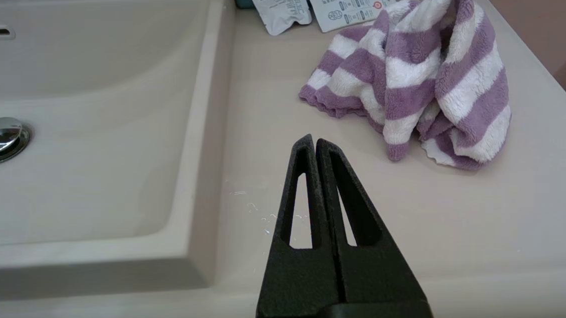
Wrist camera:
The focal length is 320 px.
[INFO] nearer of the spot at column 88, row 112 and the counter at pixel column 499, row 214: counter at pixel column 499, row 214
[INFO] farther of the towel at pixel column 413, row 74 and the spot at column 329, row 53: spot at column 329, row 53
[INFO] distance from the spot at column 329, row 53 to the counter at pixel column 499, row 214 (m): 0.23
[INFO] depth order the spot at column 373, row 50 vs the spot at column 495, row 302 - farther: spot at column 373, row 50
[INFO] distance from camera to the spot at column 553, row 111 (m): 0.32
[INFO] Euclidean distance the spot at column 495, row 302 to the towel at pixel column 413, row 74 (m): 0.18
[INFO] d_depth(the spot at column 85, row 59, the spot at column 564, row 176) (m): 0.15
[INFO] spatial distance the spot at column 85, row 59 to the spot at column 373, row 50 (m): 0.37
